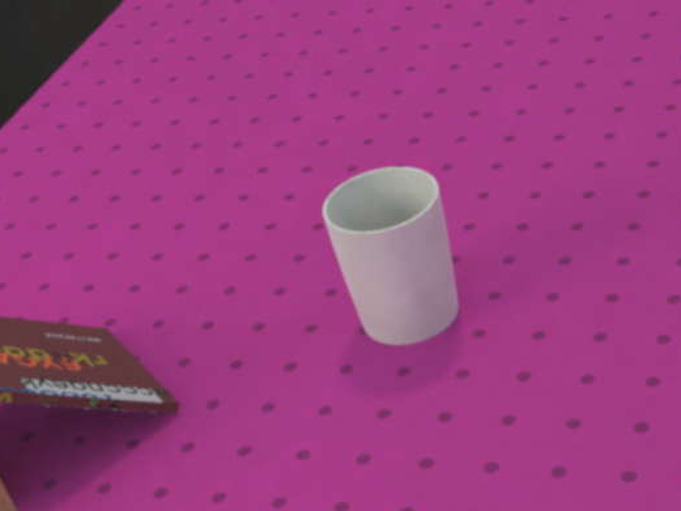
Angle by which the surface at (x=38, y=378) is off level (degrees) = 38 deg
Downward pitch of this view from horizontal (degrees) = 33 deg
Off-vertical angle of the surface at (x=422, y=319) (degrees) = 4 deg
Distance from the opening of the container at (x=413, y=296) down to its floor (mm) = 69 mm
